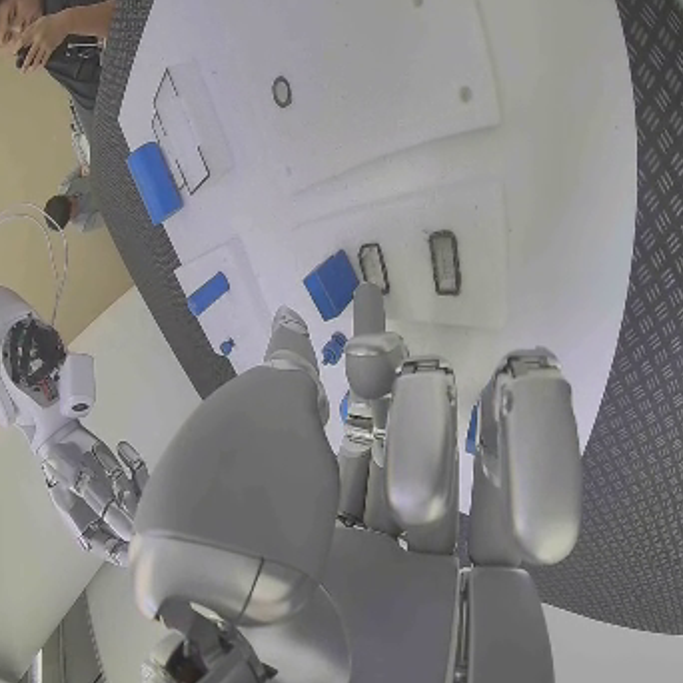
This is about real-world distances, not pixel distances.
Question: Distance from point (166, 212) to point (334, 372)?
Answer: They're about 208 mm apart.

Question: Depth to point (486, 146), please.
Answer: I'd say 90 mm.

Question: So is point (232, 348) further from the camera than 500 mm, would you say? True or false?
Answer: false

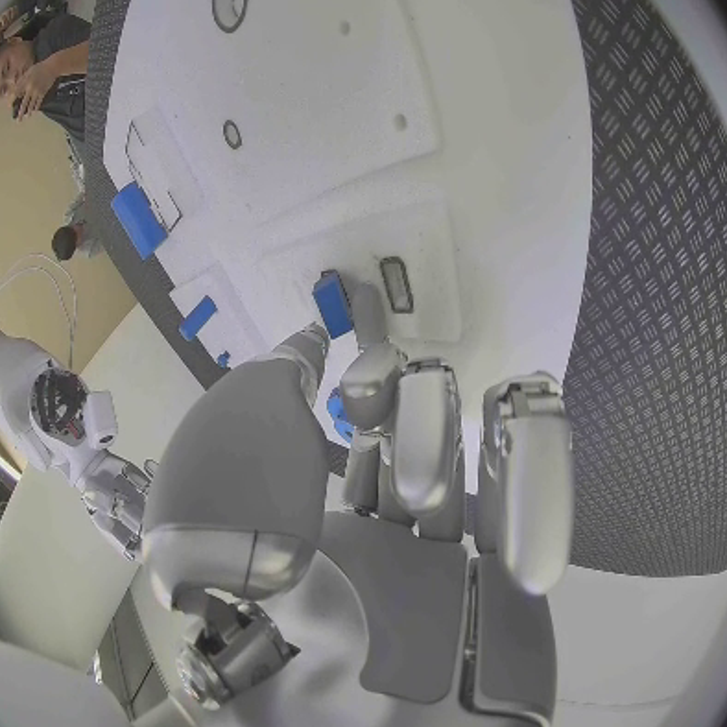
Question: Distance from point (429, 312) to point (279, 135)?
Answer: They're about 96 mm apart.

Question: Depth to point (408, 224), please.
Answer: I'd say 96 mm.

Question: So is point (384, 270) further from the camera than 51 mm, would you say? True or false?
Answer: true

